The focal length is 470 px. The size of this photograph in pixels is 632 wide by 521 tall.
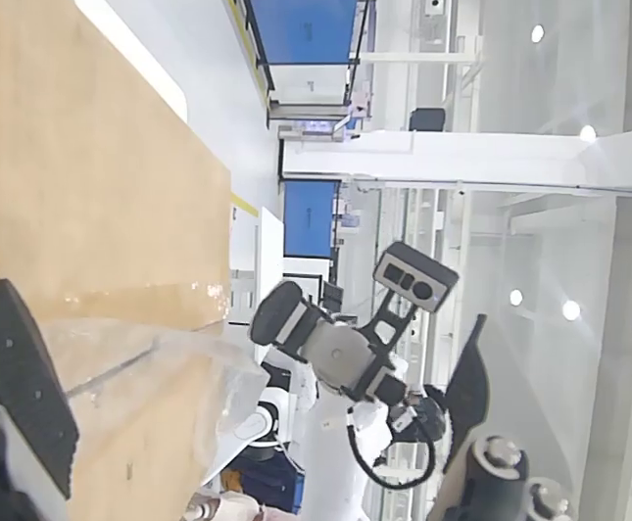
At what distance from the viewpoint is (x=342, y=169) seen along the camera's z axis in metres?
6.782

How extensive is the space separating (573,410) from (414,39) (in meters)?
4.732

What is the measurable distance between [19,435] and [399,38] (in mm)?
6603

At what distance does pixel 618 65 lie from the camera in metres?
4.875

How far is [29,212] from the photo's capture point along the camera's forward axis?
0.373 ft

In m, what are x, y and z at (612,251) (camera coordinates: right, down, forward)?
(3.028, -0.087, 5.223)

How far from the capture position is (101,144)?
6.06 inches

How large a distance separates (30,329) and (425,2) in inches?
265.82

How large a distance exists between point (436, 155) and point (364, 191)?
51.46 inches

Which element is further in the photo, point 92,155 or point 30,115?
point 92,155

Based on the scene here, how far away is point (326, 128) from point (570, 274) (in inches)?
138.38

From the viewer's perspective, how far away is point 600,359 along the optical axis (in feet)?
17.341

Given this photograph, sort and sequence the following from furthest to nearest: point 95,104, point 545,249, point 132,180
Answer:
point 545,249, point 132,180, point 95,104

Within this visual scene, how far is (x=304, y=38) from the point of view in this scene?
460.9 cm

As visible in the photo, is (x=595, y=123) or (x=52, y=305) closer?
(x=52, y=305)

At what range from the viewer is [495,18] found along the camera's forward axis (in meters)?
5.992

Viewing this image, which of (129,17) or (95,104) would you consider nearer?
(95,104)

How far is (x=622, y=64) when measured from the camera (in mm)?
4837

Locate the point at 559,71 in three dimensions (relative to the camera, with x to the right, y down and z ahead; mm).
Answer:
(2663, -2085, 5648)

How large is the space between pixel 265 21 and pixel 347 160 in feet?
8.817

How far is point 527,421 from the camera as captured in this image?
0.093 m

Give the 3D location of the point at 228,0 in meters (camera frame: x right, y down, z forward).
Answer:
(-0.696, -2.089, 3.801)

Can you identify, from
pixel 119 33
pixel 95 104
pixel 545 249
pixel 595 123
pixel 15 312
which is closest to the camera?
pixel 15 312
